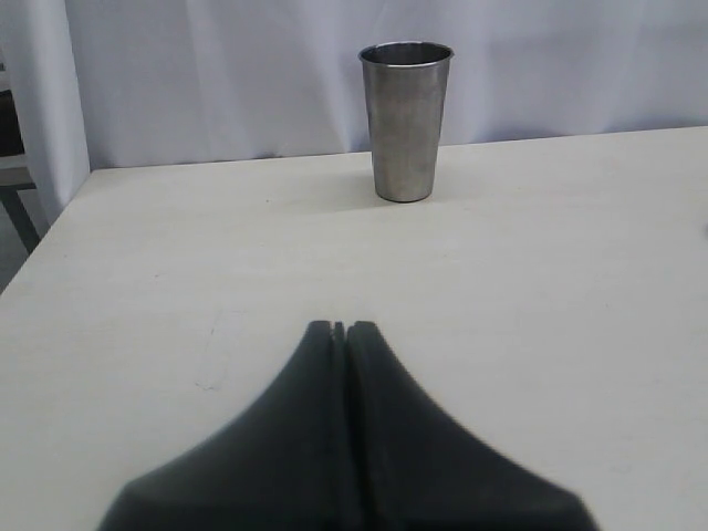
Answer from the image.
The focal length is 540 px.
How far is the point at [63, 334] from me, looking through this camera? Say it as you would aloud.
Sixteen inches
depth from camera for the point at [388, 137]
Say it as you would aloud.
Twenty-one inches
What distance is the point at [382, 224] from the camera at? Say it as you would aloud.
Twenty-one inches
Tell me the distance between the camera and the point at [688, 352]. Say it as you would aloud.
Fourteen inches
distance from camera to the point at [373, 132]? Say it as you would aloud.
Twenty-one inches
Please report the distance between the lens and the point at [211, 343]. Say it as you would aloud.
Sixteen inches
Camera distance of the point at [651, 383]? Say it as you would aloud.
Fourteen inches
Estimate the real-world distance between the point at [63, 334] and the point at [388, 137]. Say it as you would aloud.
Thirteen inches
